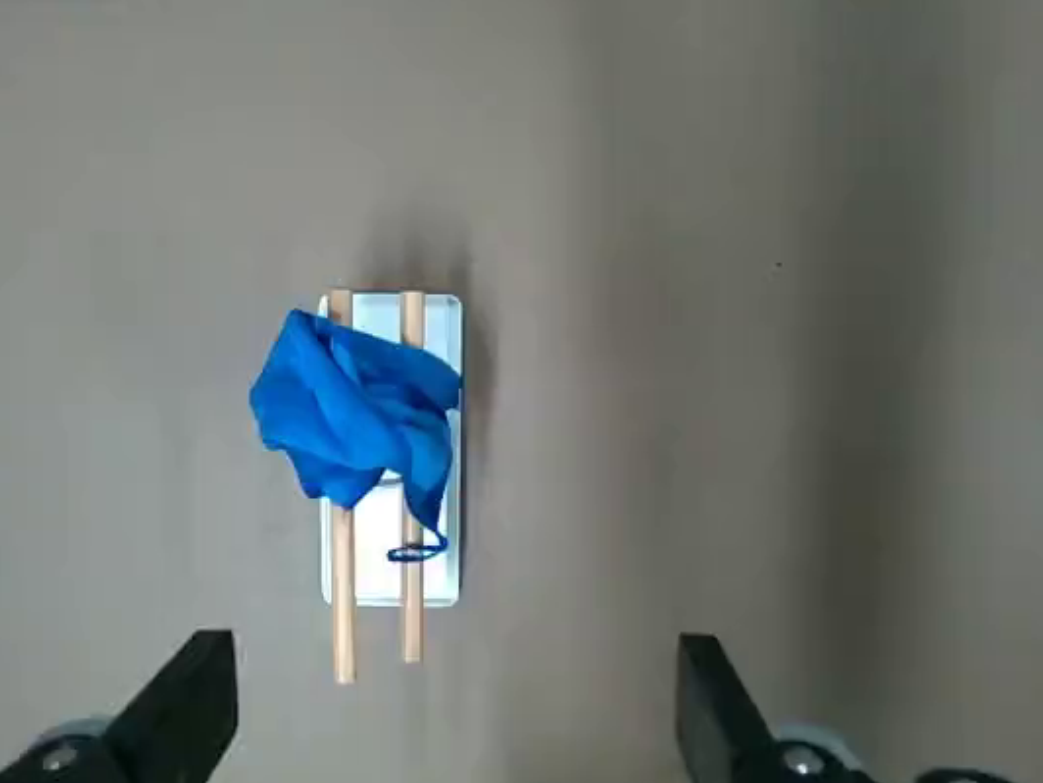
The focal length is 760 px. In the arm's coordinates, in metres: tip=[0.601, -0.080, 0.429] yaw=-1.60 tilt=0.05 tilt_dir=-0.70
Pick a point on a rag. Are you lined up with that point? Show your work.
Rag: pixel (351, 411)
Spot straight below the gripper: (482, 417)
Gap right in the image ≈ -0.068 m
Gap up in the image ≈ 0.023 m
Image right, in the arm's axes = (cos(yaw), sin(yaw)) = (cos(-1.60), sin(-1.60)) = (-0.029, -1.000)
Image up, in the arm's axes = (-sin(yaw), cos(yaw)) = (1.000, -0.029)
Move = gap right × image right + gap up × image up = -0.068 × (-0.029, -1.000) + 0.023 × (1.000, -0.029) = (0.025, 0.067) m
New position = tip + move = (0.601, -0.080) + (0.025, 0.067) = (0.626, -0.013) m
Distance to move = √(0.025² + 0.067²) = 0.072 m
Lined up (within 0.02 m)? 0.072 ≥ 0.02, so no
